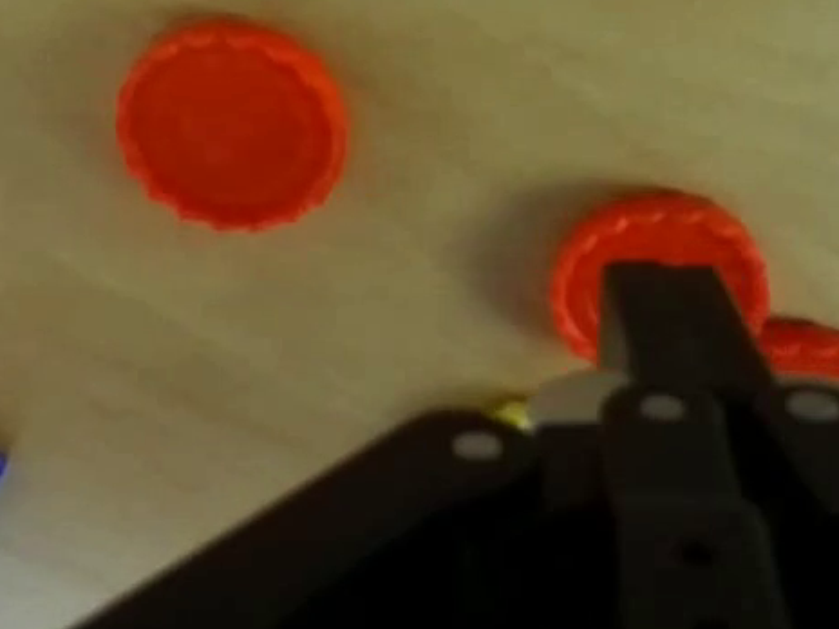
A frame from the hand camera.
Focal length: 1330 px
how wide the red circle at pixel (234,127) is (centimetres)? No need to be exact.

3cm

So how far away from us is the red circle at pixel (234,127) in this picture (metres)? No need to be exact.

0.18m

